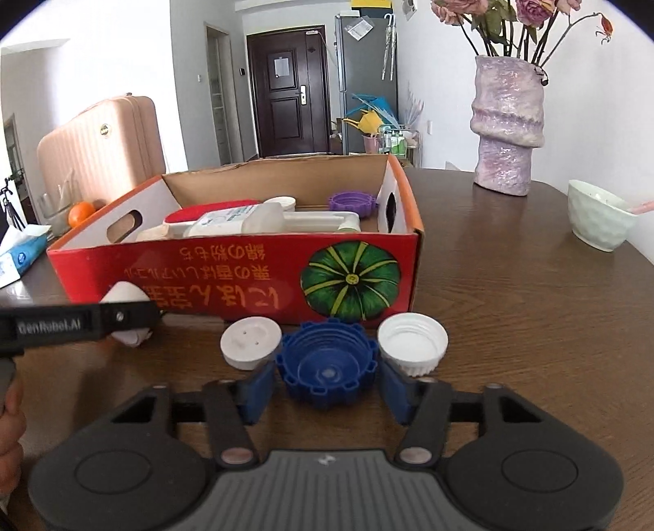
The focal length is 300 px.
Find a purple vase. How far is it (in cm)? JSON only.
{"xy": [507, 105], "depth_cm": 34.0}
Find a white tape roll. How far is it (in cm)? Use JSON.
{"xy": [123, 292], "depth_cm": 18.0}
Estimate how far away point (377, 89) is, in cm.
237.2
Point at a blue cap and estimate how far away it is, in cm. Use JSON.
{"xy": [325, 362], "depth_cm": 14.9}
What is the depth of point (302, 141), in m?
4.24
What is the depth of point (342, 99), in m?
2.46
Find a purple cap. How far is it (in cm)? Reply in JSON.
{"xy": [362, 203], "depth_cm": 32.8}
